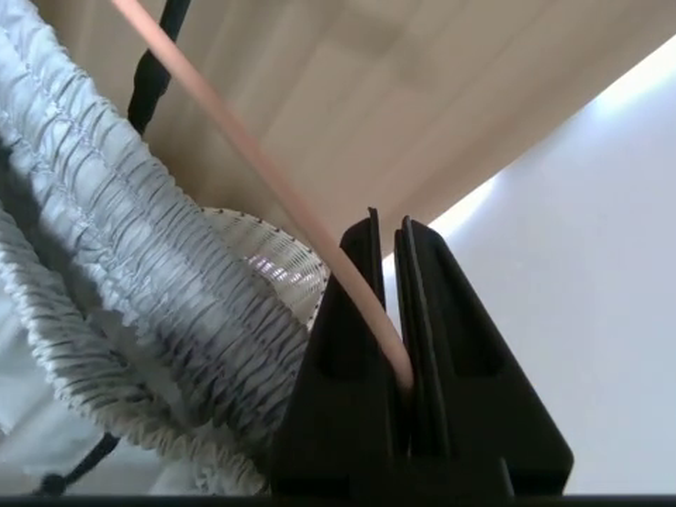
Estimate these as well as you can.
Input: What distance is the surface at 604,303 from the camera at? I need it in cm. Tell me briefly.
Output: The surface at 604,303 has a depth from the camera of 77.5cm.
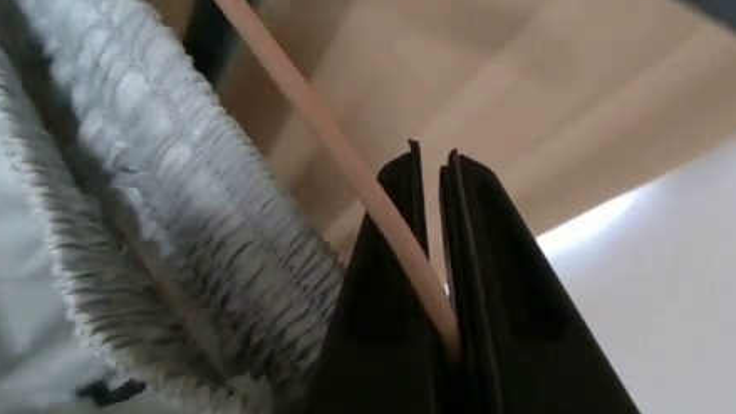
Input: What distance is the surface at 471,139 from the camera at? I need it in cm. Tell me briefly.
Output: The surface at 471,139 has a depth from the camera of 82.5cm.
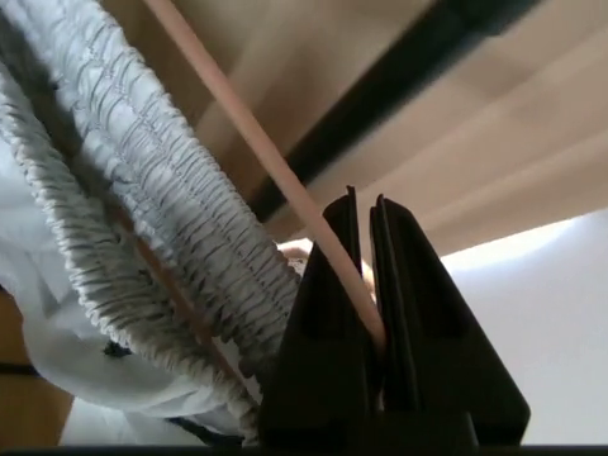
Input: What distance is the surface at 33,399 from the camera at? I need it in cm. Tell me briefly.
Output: The surface at 33,399 has a depth from the camera of 84.2cm.
